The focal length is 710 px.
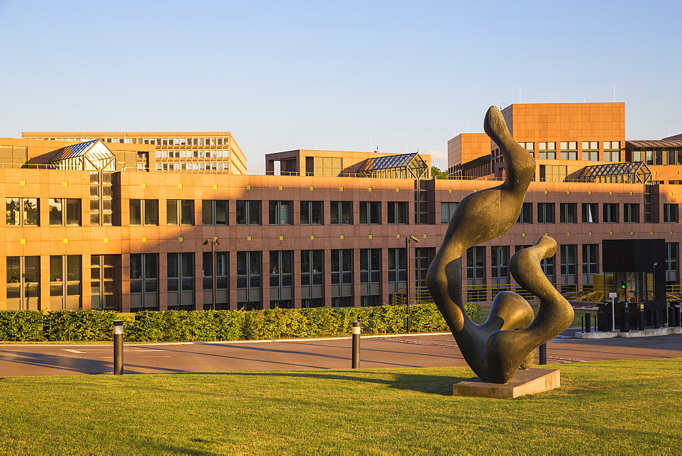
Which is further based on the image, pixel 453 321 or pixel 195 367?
pixel 195 367

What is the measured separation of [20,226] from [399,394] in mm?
34129

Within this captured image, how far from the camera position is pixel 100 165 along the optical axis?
44688mm

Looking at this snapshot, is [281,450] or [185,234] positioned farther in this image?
[185,234]

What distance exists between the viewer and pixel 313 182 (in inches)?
1989

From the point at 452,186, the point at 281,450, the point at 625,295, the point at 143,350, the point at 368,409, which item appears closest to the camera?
the point at 281,450

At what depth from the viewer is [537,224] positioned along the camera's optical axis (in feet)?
194

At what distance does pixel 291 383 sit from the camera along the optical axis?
14.2m

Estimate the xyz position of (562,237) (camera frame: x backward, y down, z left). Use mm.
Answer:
(-60344, 835, -18744)

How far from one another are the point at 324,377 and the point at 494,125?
6458 mm

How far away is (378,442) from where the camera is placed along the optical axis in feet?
28.5

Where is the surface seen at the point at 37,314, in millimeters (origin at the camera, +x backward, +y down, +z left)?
(-29609, 3574, 12559)

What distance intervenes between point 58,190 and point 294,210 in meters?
15.4

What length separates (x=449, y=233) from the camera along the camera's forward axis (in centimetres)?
1463

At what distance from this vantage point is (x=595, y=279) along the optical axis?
2142 inches

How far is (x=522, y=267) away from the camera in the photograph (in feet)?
46.2

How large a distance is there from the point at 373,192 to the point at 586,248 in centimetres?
2153

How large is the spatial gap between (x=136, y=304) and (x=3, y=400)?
33113 mm

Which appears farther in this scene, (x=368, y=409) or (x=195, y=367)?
(x=195, y=367)

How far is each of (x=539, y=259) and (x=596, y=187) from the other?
51.2m

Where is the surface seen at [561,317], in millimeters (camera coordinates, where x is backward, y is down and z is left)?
(-14023, 1746, -4329)

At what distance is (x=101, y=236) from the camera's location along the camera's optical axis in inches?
1688

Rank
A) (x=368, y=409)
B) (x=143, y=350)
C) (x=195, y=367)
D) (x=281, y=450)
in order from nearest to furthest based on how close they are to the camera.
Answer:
(x=281, y=450), (x=368, y=409), (x=195, y=367), (x=143, y=350)
